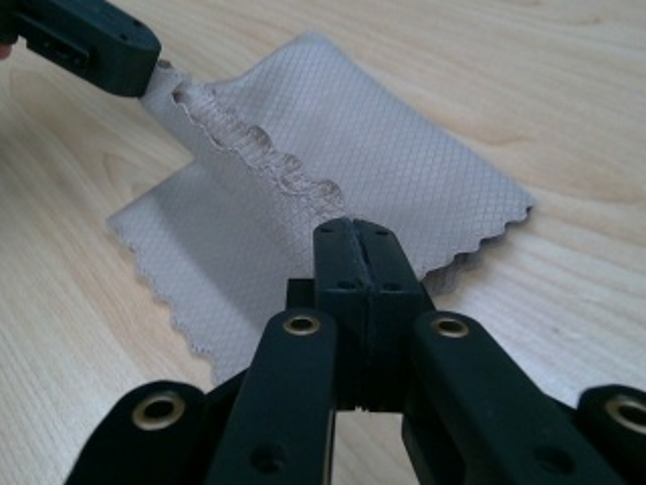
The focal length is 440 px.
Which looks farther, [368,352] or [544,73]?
[544,73]

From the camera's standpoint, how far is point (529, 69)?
214 mm

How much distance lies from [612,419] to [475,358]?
18 millimetres

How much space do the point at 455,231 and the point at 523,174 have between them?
45 millimetres

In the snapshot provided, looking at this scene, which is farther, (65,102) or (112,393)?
(65,102)

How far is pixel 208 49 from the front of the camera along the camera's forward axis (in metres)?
0.261

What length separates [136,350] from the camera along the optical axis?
15.9 centimetres

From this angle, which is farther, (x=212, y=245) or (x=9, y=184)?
(x=9, y=184)

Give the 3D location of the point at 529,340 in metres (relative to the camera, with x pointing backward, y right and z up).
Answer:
(-0.143, 0.067, -0.032)

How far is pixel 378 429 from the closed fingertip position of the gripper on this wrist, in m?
0.055

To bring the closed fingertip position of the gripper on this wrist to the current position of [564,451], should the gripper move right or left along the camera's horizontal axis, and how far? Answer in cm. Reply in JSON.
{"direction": "right", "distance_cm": 2.0}

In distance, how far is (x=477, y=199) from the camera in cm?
16.6

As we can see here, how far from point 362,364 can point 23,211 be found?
201 mm

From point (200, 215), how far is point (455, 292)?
10.8cm

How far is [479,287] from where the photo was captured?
155 mm

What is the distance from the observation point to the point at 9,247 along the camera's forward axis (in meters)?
0.194

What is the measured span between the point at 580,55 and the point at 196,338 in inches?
8.67

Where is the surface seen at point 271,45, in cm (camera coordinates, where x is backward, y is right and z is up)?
(-25.5, -3.0, 11.5)

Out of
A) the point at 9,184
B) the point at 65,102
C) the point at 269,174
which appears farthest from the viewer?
the point at 65,102

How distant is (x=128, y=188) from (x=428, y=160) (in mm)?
138

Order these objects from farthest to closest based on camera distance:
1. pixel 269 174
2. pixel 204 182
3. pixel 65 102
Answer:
pixel 65 102 → pixel 204 182 → pixel 269 174

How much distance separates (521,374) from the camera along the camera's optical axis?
0.061 metres

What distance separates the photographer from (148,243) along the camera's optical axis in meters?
0.184

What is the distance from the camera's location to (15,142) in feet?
0.776

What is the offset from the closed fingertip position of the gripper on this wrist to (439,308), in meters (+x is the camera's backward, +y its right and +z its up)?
(-0.041, 0.034, -0.014)

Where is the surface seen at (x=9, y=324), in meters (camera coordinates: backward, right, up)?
(-0.172, -0.126, -0.033)

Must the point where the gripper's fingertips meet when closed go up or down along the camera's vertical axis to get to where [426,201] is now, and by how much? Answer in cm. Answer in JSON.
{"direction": "up", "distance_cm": 2.4}
